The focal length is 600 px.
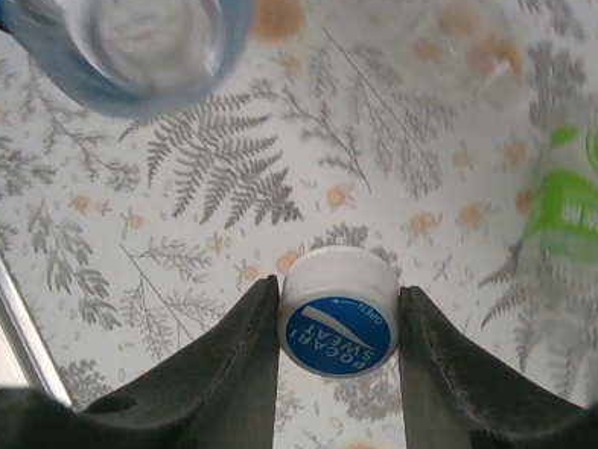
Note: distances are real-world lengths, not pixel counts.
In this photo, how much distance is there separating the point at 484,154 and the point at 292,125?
0.141m

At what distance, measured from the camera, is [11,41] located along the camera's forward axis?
474 mm

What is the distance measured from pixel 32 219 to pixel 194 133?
0.417 feet

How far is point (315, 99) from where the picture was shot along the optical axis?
444mm

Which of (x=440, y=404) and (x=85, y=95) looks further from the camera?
(x=85, y=95)

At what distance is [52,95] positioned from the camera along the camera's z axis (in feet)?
1.507

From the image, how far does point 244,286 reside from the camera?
41.1cm

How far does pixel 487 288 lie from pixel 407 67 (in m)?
0.175

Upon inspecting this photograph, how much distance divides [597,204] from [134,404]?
0.344 metres

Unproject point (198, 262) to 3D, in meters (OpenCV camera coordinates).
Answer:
(-0.068, 0.026, 0.418)

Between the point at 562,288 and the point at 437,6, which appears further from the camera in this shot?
the point at 437,6

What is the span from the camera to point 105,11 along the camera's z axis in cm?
13.8

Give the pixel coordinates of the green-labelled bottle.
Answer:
(583, 198)

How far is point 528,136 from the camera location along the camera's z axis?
42.6 centimetres

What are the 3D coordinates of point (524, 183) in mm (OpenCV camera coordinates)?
(162, -30, 417)

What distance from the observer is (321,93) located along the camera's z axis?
0.445 m

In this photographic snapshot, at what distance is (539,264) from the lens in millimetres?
401

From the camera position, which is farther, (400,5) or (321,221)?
(400,5)
